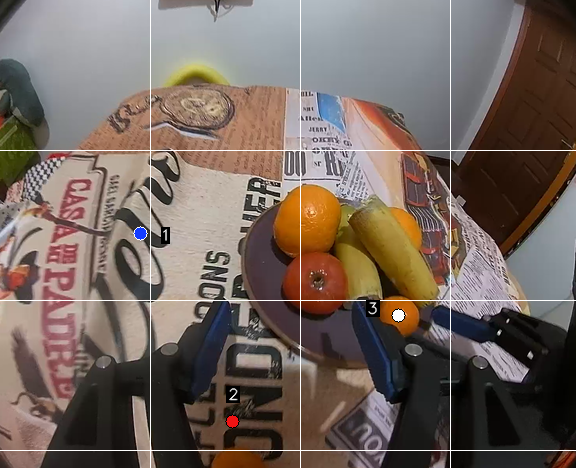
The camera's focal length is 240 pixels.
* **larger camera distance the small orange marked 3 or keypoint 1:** Keypoint 1
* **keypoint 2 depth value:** 0.125 metres
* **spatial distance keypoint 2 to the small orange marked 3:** 0.147 metres
